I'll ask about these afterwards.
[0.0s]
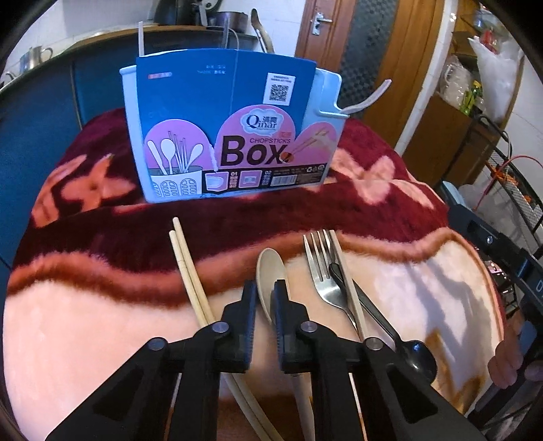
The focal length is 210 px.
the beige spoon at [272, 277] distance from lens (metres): 0.130
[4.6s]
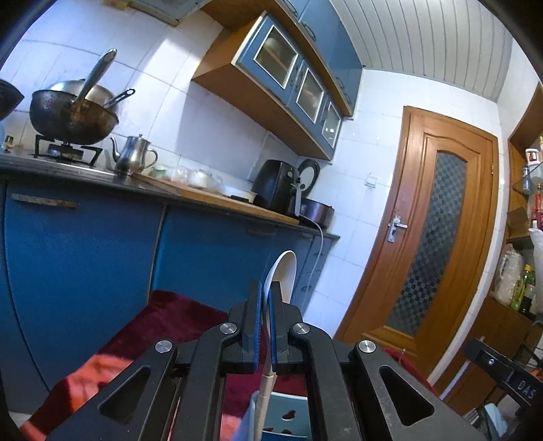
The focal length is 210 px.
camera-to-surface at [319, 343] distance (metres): 0.067
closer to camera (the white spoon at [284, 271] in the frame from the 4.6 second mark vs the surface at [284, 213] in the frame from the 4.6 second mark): white spoon at [284, 271] in the frame from the 4.6 second mark
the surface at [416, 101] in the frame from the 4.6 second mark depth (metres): 1.104
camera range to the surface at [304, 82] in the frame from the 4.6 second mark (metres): 0.939
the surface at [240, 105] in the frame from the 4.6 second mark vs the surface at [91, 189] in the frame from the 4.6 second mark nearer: surface at [91, 189] in the frame from the 4.6 second mark
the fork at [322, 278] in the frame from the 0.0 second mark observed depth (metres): 0.138
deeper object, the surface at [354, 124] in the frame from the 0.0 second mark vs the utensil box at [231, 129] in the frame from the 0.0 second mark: surface at [354, 124] in the frame from the 0.0 second mark
